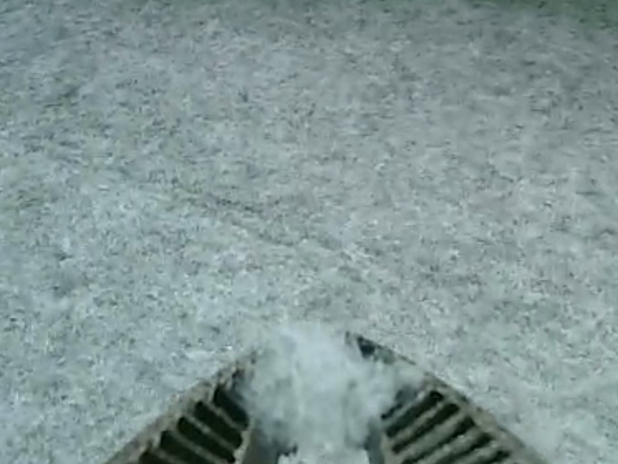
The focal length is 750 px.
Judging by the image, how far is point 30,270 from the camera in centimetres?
23.9

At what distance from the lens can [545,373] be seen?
20.7cm

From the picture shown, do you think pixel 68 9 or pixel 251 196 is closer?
pixel 251 196

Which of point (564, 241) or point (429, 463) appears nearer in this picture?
point (429, 463)

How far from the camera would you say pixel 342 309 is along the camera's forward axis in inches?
8.83

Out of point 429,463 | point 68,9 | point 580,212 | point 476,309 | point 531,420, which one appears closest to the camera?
point 429,463

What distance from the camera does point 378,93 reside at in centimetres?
28.3

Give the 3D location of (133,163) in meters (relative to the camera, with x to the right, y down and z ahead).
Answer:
(-0.062, -0.024, 0.266)

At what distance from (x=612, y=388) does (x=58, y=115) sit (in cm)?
21.2

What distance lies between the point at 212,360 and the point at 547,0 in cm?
21.0

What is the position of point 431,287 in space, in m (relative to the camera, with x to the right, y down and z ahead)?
(0.037, 0.017, 0.227)

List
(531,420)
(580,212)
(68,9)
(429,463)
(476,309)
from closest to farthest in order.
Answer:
(429,463) < (531,420) < (476,309) < (580,212) < (68,9)

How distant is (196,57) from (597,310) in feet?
0.59

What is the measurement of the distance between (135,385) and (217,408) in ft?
0.35

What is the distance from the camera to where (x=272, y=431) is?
0.12m

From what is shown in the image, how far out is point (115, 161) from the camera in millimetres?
267

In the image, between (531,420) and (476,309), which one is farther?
(476,309)

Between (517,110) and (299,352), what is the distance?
0.18 meters

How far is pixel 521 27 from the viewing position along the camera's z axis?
304 millimetres

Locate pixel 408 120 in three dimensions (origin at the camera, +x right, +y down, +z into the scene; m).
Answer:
(0.036, -0.041, 0.273)

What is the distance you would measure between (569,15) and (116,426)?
23.6 cm

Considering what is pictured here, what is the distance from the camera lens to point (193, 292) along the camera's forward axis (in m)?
0.23

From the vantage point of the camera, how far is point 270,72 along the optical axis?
29.3 cm
